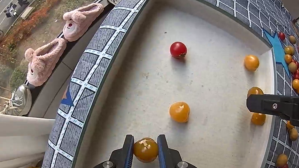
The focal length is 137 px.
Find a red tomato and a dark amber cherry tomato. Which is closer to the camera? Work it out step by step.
Red tomato: pixel (178, 50), depth: about 14.2 cm
Dark amber cherry tomato: pixel (145, 150), depth: about 11.1 cm
Comparison: 11.1 < 14.2
Answer: dark amber cherry tomato
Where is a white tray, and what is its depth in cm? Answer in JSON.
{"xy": [211, 151], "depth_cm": 14.3}
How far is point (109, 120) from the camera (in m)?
0.14
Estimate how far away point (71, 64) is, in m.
0.67
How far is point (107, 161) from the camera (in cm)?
8.1
